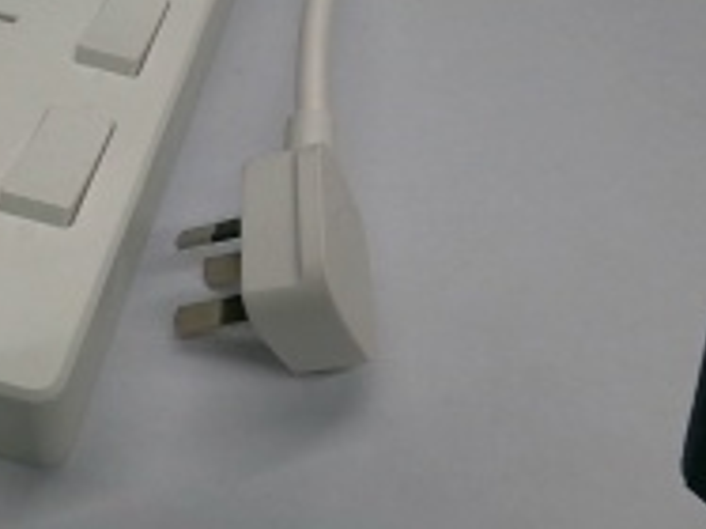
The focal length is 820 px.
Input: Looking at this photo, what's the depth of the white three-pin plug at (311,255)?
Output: Around 14.1 centimetres.
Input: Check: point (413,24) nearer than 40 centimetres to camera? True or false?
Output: True.
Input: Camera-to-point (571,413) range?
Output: Around 17.7 centimetres.
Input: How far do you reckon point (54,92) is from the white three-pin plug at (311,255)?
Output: Around 6.7 centimetres.
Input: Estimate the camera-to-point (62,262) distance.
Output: Around 13.8 centimetres.
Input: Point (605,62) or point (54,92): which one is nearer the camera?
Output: Point (54,92).
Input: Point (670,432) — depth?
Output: Around 18.0 centimetres.
